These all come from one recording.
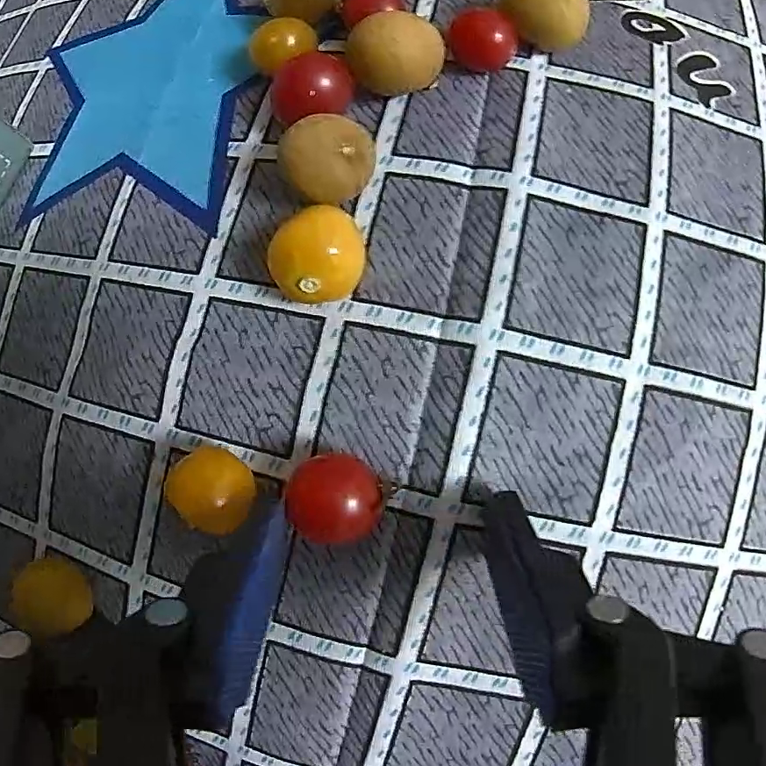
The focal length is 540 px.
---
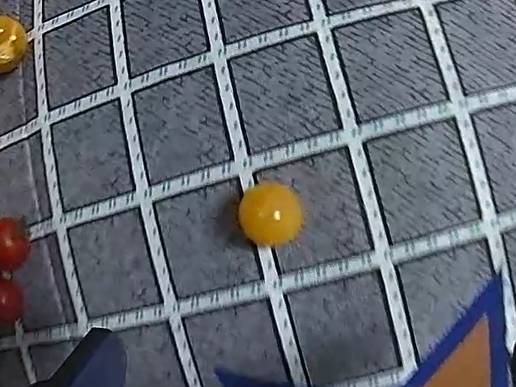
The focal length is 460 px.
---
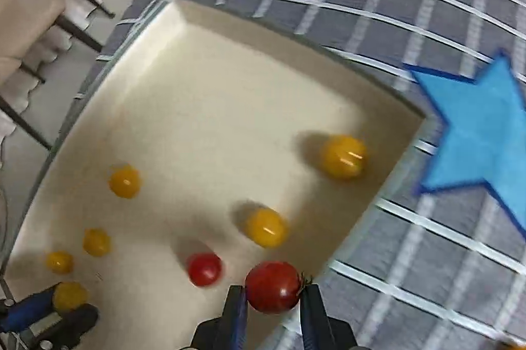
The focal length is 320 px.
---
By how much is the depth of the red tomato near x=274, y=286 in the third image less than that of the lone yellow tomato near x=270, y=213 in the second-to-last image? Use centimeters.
3 centimetres
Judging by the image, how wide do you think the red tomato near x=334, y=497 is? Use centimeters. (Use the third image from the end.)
2 centimetres
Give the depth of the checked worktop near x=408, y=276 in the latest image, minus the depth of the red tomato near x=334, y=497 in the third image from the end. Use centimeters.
5 centimetres
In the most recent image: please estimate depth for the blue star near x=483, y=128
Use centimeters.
16 centimetres
